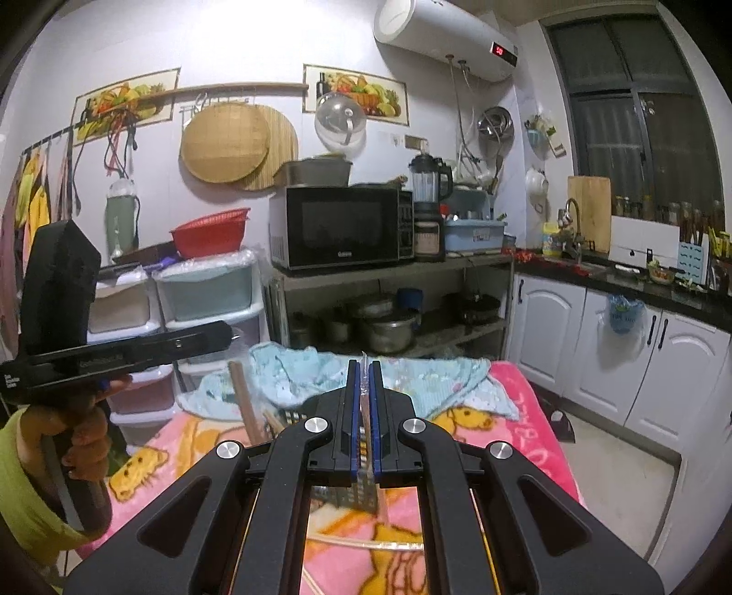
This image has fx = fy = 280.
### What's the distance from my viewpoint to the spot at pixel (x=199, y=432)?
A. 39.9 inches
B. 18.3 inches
B

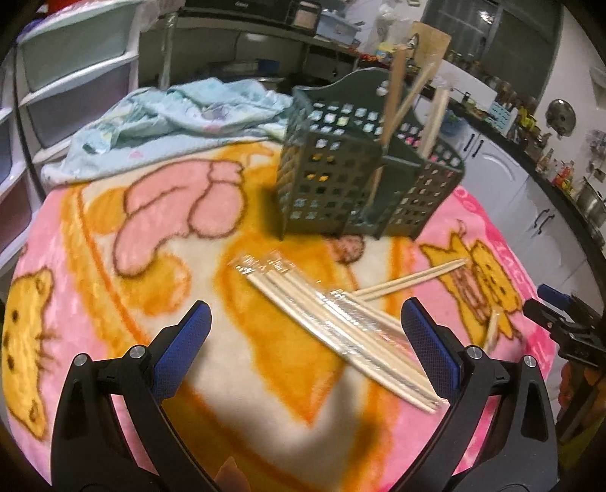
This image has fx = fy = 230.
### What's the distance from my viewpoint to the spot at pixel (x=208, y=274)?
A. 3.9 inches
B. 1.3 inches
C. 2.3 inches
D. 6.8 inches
D

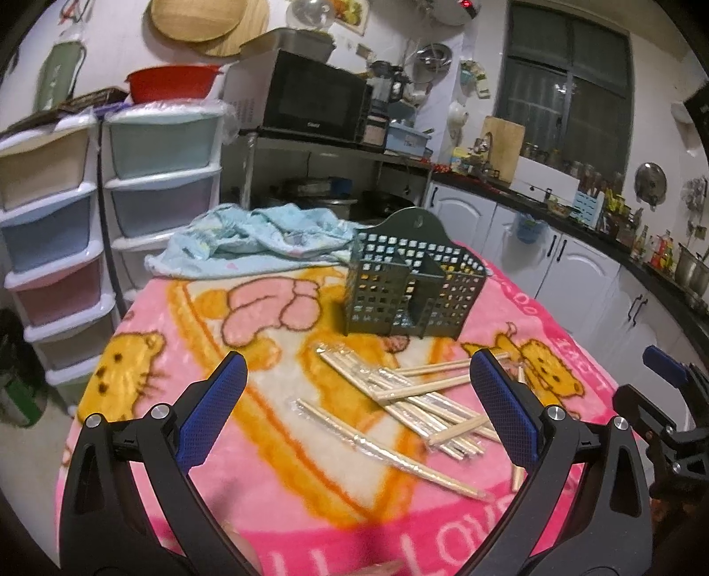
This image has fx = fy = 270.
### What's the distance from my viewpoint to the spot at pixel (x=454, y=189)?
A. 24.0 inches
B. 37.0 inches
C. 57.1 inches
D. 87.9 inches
C

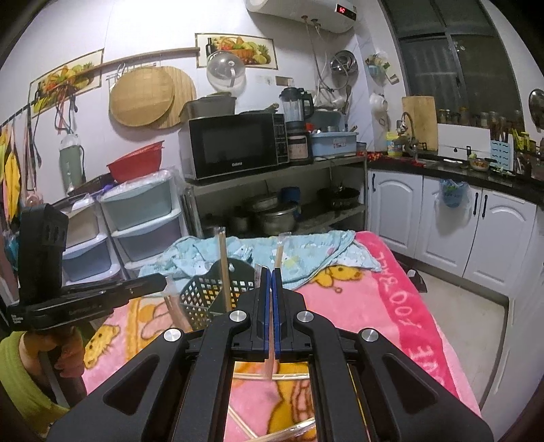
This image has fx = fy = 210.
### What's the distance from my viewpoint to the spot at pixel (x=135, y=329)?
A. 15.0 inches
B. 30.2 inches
A

